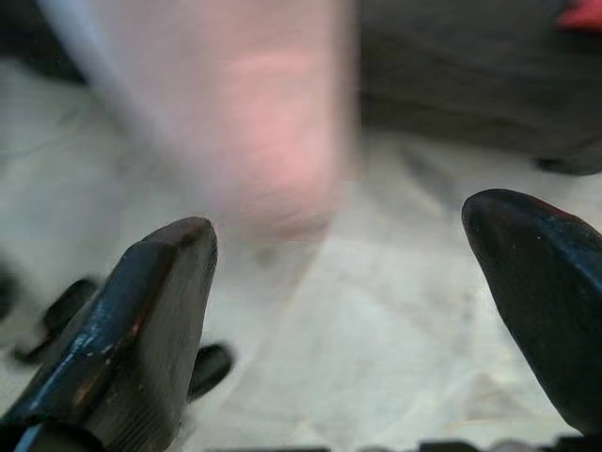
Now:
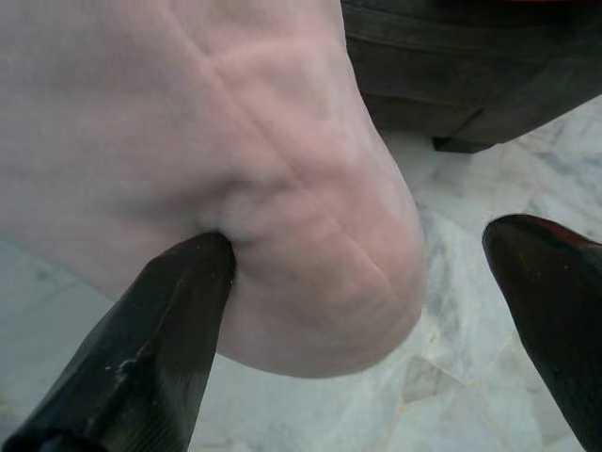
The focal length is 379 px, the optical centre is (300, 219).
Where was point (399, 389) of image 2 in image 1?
[463, 404]
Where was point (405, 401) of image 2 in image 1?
[468, 417]
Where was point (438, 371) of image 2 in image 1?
[507, 395]
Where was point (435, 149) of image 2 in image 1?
[537, 169]
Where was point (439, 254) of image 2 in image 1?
hidden
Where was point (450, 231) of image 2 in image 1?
hidden
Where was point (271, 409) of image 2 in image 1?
[337, 396]
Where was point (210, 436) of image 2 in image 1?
[281, 408]
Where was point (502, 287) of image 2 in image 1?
on the gripper
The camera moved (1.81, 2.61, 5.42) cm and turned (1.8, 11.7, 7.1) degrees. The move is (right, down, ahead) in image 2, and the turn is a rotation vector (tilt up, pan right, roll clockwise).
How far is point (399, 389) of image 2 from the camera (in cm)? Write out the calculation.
Match in image 1: (463, 404)
Lens distortion: small
Corrected for the turn = (463, 404) rotated by (-1.8, -11.7, -7.1) degrees = (400, 390)
Disparity in x = 400 − 399 = 1 px, too small to triangulate
Depth ≈ 72.9 cm
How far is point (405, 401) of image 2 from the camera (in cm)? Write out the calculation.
Match in image 1: (468, 417)
Lens distortion: small
Corrected for the turn = (468, 417) rotated by (-1.8, -11.7, -7.1) degrees = (406, 401)
Disparity in x = 406 − 405 = 1 px, too small to triangulate
Depth ≈ 72.5 cm
